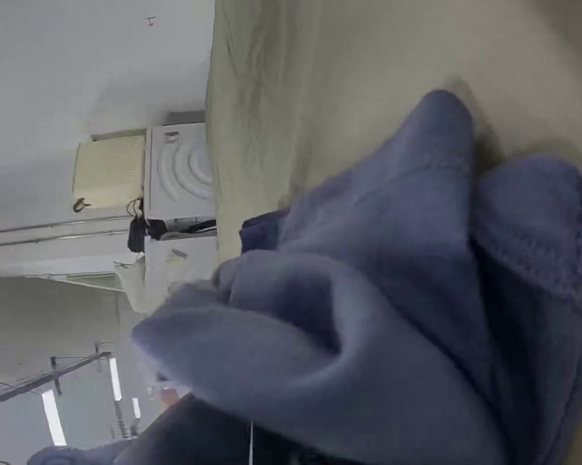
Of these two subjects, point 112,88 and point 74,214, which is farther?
point 74,214

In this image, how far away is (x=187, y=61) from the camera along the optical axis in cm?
104.9

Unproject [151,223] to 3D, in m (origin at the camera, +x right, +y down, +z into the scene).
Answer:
(-0.643, -0.045, 1.150)

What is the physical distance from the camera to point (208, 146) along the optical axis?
1289 millimetres

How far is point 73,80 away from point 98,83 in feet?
0.450

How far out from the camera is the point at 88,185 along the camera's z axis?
121.3 cm

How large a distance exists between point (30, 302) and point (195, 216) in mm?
3150

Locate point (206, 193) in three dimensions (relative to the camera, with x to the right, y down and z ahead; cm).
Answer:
(-39.4, -18.7, 123.3)

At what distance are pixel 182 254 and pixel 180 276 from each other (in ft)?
0.324

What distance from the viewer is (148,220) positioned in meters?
1.144

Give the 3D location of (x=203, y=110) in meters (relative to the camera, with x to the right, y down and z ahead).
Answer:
(-0.486, -0.711, 1.419)

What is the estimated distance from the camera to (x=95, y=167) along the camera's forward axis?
1.252 meters

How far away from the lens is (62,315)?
239.7cm

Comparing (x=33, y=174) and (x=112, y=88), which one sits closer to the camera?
(x=112, y=88)

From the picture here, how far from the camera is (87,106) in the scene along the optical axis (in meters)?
1.092

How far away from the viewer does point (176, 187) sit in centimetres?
120.1

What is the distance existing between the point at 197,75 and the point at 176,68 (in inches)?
4.57

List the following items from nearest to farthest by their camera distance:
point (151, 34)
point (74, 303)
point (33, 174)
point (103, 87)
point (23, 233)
point (151, 34) < point (103, 87) < point (33, 174) < point (23, 233) < point (74, 303)

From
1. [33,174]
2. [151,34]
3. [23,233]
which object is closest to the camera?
[151,34]

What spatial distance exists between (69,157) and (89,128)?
38.9cm

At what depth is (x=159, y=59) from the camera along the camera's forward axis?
98.6cm

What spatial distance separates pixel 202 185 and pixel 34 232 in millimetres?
1795
